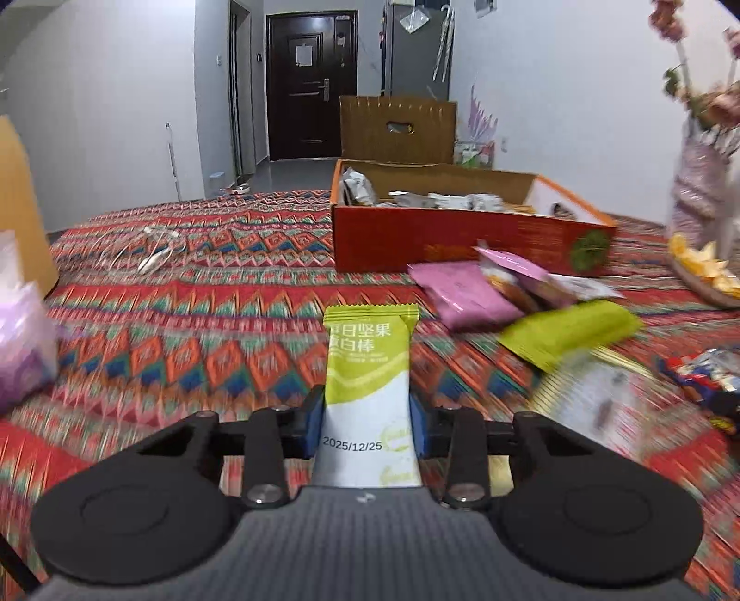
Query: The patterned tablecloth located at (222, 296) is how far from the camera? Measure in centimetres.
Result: It's roughly 30.3 cm from the lens.
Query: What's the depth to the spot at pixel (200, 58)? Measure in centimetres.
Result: 188.6 cm or so.
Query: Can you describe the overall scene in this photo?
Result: A dark two-fingered gripper holds or surrounds an upright snack bar above a table with a colourful patterned cloth. More wrapped packs and an open box lie further back, with a vase of flowers on the right. Behind the table are pale walls and a dark door.
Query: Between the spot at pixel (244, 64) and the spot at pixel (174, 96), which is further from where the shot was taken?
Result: The spot at pixel (244, 64) is the more distant one.
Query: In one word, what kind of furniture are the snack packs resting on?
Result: Table
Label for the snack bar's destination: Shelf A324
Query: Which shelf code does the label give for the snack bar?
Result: The label gives shelf code A324.
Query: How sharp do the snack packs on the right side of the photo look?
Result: Blurry and out of focus
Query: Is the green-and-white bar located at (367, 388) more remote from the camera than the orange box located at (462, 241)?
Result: nope
